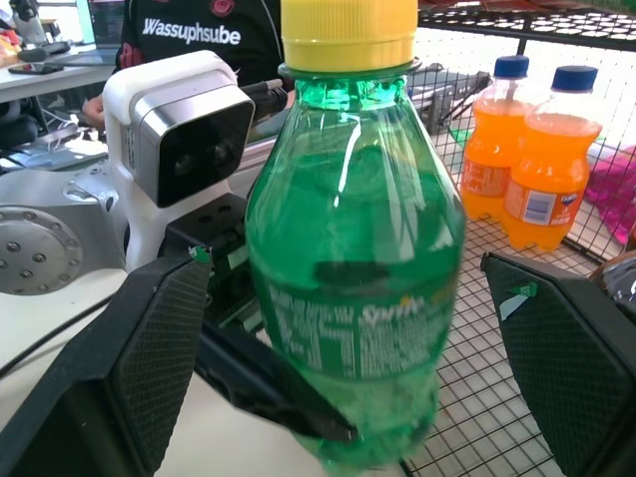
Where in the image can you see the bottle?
(354,269)

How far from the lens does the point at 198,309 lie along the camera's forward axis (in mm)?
89

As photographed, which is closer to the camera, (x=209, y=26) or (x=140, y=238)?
(x=140, y=238)

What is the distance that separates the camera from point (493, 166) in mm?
381

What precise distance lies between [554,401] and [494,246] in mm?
332

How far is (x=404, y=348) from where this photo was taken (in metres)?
0.110

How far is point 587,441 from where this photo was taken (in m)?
0.064

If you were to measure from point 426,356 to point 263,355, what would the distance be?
0.162 feet

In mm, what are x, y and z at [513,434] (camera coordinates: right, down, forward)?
(115, 115, 231)

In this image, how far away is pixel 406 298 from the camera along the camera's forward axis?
0.333ft

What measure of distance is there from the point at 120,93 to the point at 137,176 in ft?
0.096

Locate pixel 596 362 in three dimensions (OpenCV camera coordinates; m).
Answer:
(0.044, 0.019, 0.061)

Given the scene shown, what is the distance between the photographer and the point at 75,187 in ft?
0.648

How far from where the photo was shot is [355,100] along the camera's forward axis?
8.9 cm

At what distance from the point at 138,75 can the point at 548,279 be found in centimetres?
12.6

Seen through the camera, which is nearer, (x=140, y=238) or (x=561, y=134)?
(x=140, y=238)

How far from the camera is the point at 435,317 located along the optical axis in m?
0.110

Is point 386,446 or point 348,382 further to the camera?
point 386,446
